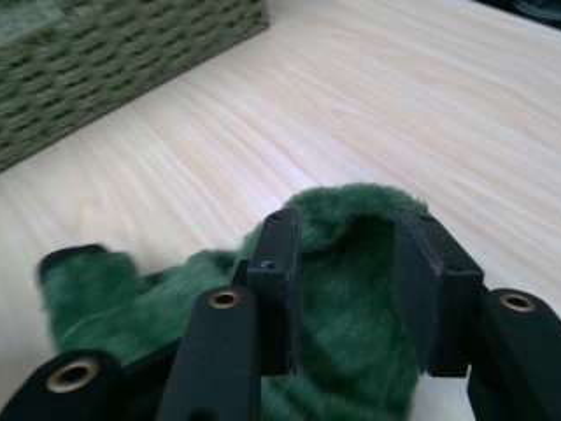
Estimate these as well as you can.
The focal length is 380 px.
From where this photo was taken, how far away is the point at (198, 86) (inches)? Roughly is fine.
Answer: 12 in or so.
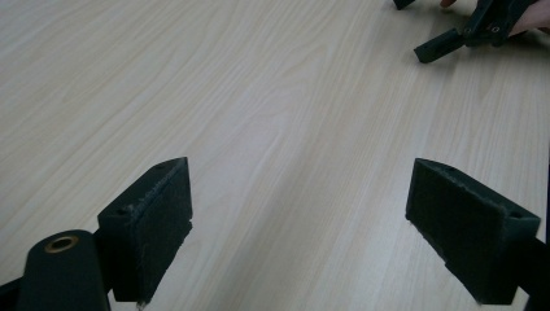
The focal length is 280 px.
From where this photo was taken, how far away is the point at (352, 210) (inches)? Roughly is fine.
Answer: 9 in or so.
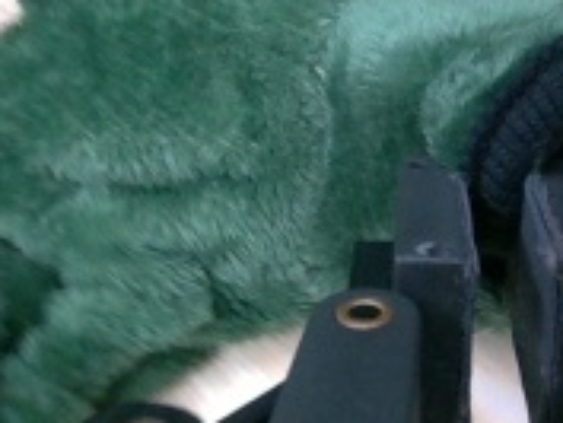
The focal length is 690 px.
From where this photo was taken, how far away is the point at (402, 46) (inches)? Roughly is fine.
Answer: 4 in or so.
